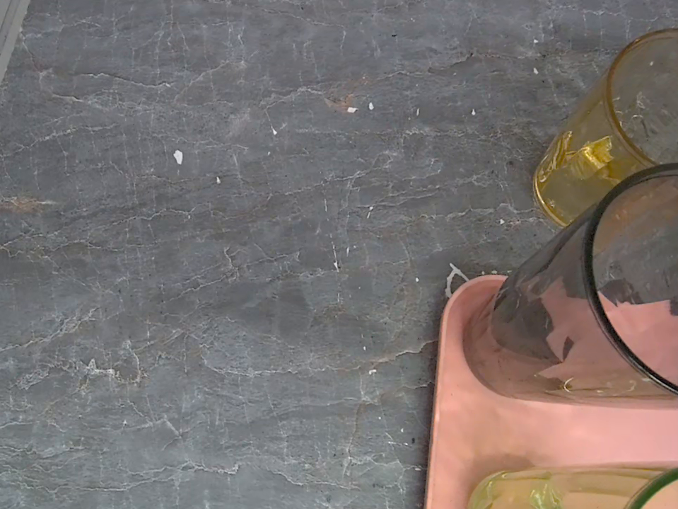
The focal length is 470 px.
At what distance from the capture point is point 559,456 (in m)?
0.304

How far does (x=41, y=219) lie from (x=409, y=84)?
0.281 meters

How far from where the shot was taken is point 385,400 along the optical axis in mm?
300

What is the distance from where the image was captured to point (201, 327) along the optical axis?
29.6 centimetres

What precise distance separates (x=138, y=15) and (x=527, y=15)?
299 millimetres

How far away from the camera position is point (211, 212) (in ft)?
1.057

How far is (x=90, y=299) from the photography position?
0.290 m

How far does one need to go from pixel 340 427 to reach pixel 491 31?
297 mm

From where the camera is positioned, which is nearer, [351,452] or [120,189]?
[351,452]

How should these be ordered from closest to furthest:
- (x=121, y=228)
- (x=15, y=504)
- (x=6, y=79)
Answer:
1. (x=15, y=504)
2. (x=121, y=228)
3. (x=6, y=79)

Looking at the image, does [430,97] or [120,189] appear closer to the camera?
[120,189]

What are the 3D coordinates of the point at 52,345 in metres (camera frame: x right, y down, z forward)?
(-0.187, 0.055, 0.277)

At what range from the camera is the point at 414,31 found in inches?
15.42

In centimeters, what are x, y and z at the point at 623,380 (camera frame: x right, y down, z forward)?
(9.8, 4.3, 18.9)

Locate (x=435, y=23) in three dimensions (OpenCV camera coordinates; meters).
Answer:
(0.067, -0.162, 0.397)

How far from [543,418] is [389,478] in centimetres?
9.9

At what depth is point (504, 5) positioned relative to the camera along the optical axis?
1.347 ft

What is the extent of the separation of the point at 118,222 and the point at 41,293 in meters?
0.068

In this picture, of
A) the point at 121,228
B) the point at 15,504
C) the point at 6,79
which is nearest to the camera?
the point at 15,504

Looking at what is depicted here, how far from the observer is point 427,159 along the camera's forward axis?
35.8 cm

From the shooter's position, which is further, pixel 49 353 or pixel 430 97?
pixel 430 97

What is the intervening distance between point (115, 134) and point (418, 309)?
0.243 metres

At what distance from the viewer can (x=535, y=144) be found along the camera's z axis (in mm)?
374
